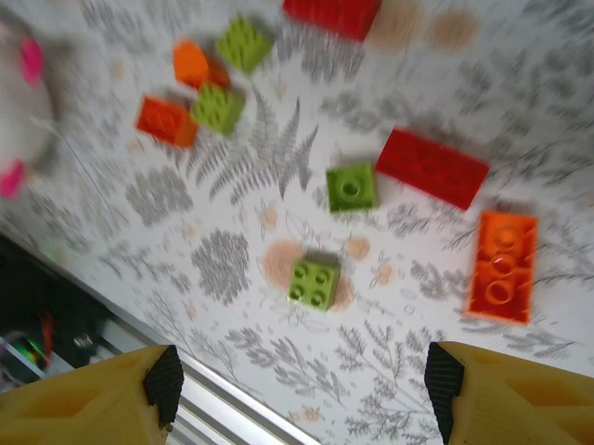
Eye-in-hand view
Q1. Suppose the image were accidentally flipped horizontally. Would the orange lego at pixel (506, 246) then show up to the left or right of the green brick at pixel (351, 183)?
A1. Left

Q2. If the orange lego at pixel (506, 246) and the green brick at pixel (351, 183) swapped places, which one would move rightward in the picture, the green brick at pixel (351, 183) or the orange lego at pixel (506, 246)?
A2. The green brick

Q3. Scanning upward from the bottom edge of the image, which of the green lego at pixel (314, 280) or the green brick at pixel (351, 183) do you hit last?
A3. The green brick

